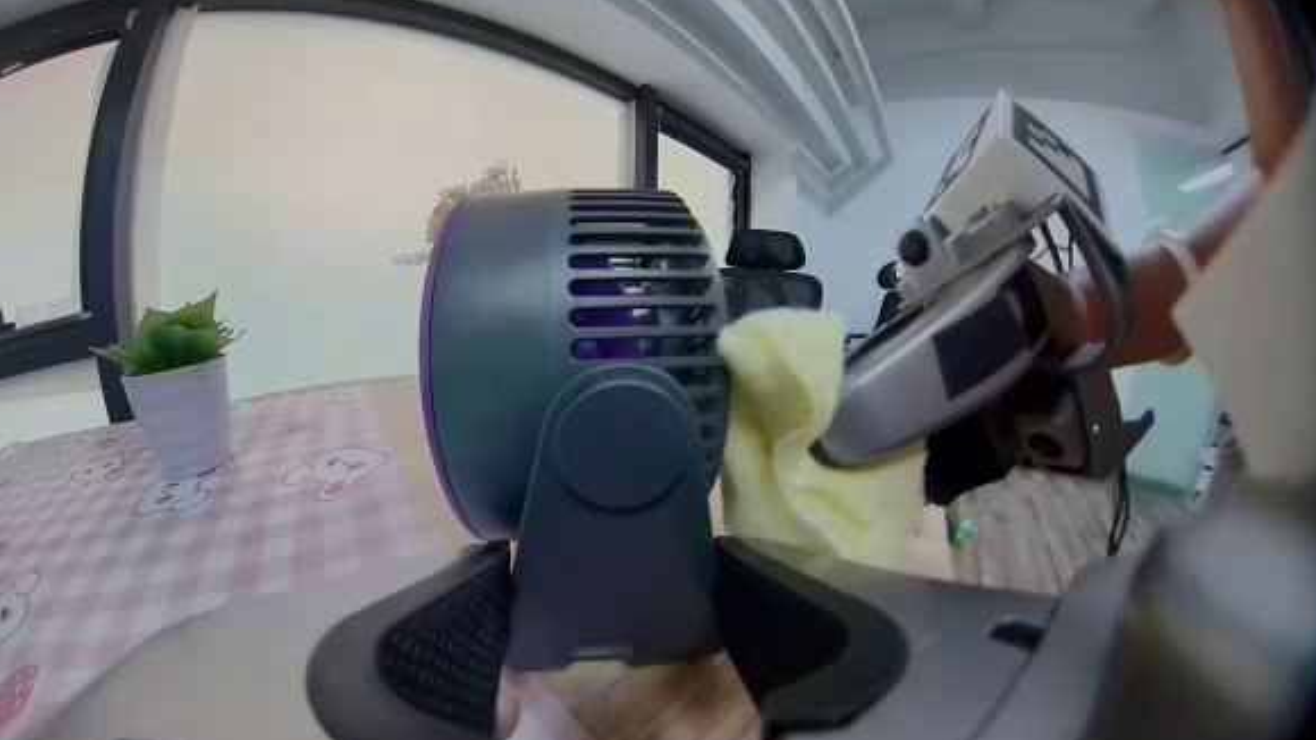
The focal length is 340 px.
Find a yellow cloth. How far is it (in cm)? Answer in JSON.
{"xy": [783, 357], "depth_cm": 7.3}
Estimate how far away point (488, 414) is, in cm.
7.6
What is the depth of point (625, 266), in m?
0.066
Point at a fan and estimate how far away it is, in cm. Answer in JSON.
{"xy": [572, 373], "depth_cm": 5.9}
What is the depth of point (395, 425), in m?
0.341
